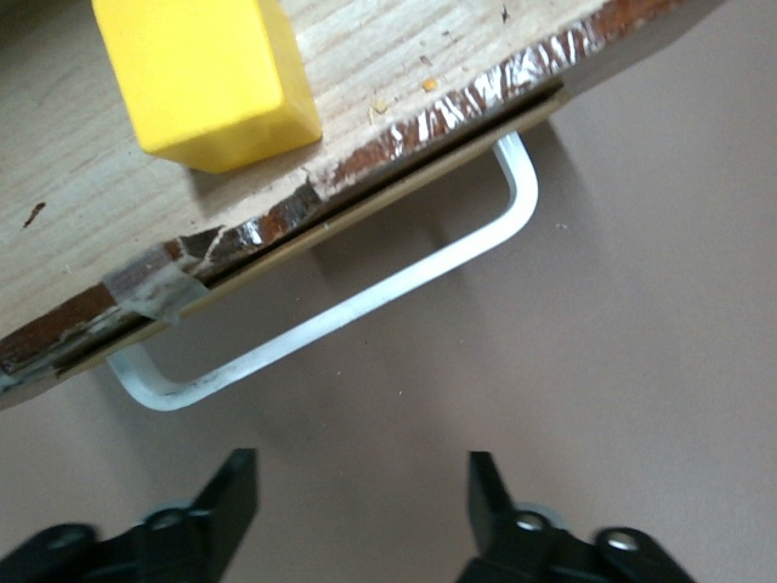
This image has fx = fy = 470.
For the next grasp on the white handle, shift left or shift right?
left
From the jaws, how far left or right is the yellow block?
left by 45 mm
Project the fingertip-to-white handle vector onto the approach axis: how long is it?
13 mm
